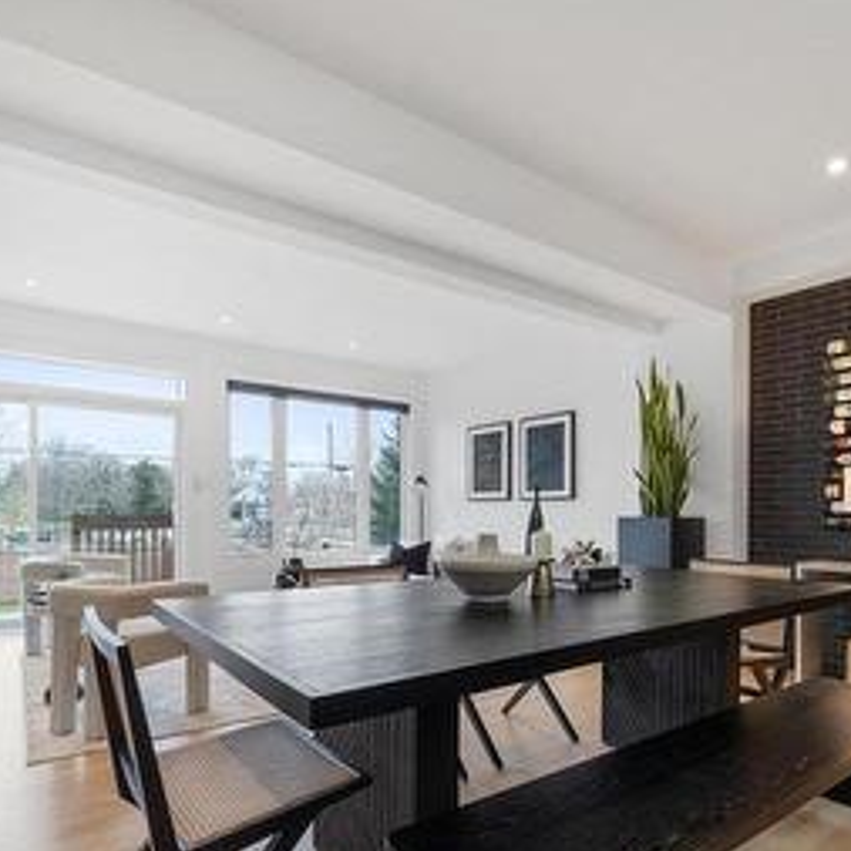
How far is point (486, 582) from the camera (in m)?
1.772
